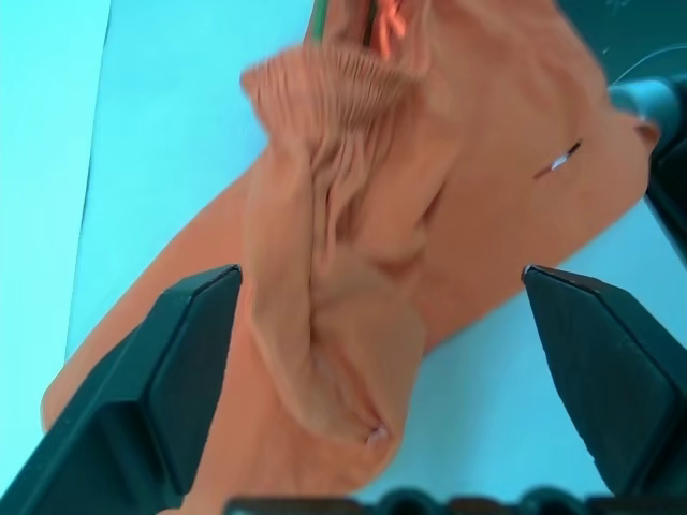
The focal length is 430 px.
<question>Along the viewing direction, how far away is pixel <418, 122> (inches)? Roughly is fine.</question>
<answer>8 in</answer>
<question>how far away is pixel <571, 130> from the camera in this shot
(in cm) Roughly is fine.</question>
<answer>23 cm</answer>
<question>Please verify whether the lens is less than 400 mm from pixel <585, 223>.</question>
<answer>yes</answer>
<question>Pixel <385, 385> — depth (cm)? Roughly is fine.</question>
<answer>16 cm</answer>
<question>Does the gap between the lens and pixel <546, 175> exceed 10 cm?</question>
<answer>yes</answer>
